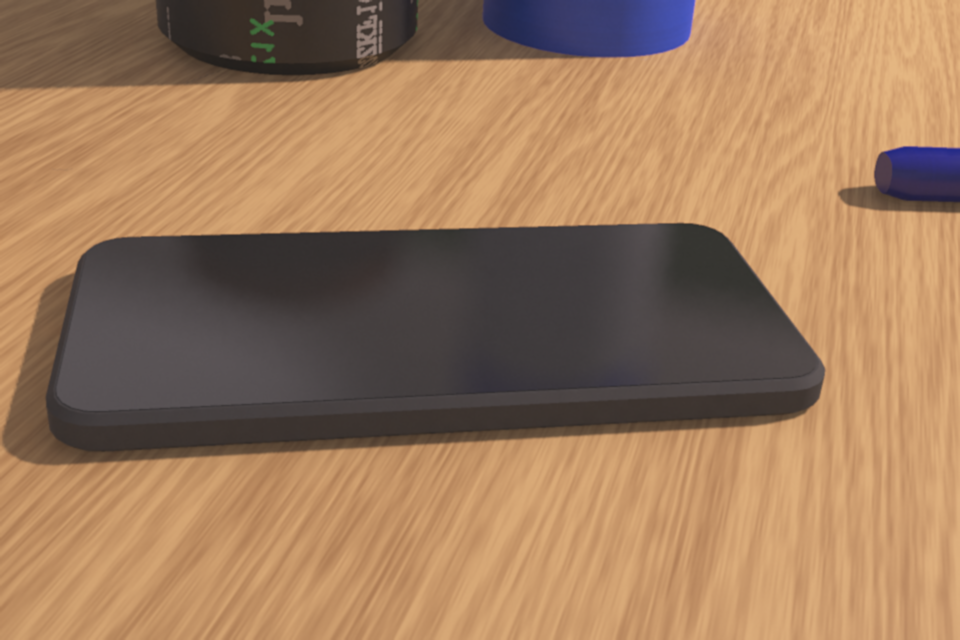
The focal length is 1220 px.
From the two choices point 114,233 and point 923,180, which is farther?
point 923,180

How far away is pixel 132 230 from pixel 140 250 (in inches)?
1.10

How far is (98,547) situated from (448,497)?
0.186 feet

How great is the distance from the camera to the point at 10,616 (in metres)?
0.177

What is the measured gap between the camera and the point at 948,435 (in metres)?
0.230

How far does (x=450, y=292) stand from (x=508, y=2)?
19.8 cm

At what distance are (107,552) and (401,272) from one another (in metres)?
0.091

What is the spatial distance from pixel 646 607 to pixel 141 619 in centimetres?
7.5

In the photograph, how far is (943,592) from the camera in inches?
7.57

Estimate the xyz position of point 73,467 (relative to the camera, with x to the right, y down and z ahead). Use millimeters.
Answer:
(-69, 25, 207)

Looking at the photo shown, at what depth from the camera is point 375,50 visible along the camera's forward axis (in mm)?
384

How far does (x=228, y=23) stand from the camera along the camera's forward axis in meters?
0.368

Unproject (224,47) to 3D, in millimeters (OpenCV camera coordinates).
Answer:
(-78, -83, 372)

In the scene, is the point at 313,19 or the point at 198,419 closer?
the point at 198,419

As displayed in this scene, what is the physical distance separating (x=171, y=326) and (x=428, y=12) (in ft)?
0.809

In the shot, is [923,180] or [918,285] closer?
[918,285]

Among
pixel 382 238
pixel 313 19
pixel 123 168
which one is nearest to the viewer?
pixel 382 238

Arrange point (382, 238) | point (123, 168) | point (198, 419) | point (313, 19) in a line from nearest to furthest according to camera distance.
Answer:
point (198, 419), point (382, 238), point (123, 168), point (313, 19)

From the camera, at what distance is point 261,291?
0.246 meters

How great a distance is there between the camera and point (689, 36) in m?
0.438

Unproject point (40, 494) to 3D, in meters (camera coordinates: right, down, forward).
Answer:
(-0.072, 0.029, 0.201)

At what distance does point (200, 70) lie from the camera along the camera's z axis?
38.0cm

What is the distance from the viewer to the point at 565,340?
0.236 m
